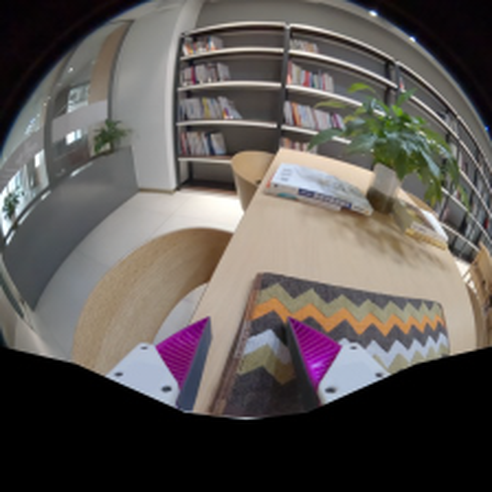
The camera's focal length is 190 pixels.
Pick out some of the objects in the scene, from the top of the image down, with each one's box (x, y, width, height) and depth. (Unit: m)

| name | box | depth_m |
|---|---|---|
| green potted plant | [94, 119, 36, 35] | 1.385 |
| book | [211, 132, 15, 24] | 1.751 |
| wooden chair | [233, 152, 42, 59] | 0.818 |
| book | [266, 163, 107, 52] | 0.430 |
| book | [266, 178, 74, 33] | 0.434 |
| wooden chair | [72, 228, 159, 148] | 0.287 |
| zigzag patterned placemat | [211, 272, 239, 145] | 0.138 |

